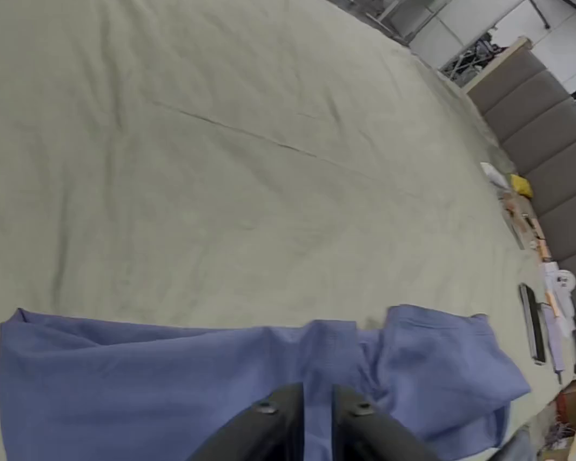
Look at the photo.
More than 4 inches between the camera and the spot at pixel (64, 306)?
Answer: Yes.
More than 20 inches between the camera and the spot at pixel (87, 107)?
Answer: No.
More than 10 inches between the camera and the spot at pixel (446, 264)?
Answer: Yes.
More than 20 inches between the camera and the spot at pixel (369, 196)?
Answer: No.
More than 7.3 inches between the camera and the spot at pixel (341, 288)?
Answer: Yes.
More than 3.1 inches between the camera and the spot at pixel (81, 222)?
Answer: Yes.
